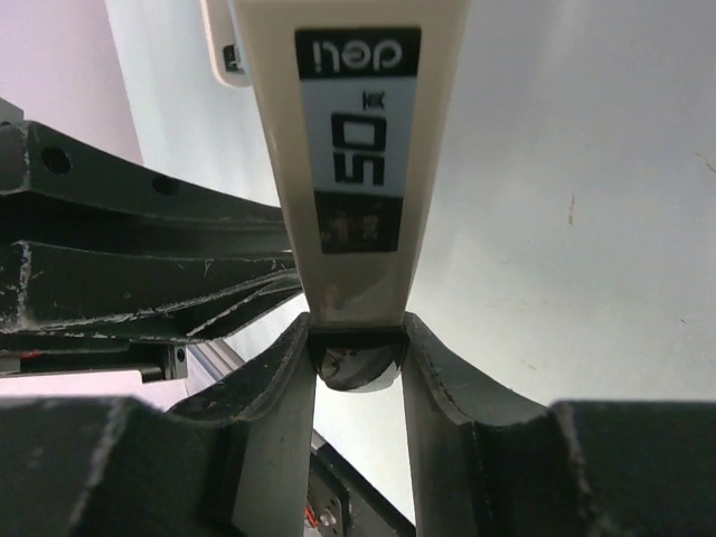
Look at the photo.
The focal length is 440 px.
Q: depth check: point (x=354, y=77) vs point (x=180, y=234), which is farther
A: point (x=180, y=234)
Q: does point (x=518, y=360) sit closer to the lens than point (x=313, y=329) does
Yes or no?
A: no
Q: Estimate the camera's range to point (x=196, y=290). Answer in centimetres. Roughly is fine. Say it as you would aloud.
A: fifteen centimetres
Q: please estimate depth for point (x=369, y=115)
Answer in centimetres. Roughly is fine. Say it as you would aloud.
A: seven centimetres
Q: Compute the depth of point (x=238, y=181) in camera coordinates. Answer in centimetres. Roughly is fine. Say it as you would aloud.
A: thirty-two centimetres
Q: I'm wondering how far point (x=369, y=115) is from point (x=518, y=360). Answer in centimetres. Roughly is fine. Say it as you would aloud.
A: fourteen centimetres
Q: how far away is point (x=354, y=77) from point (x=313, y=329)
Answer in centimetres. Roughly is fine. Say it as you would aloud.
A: eight centimetres
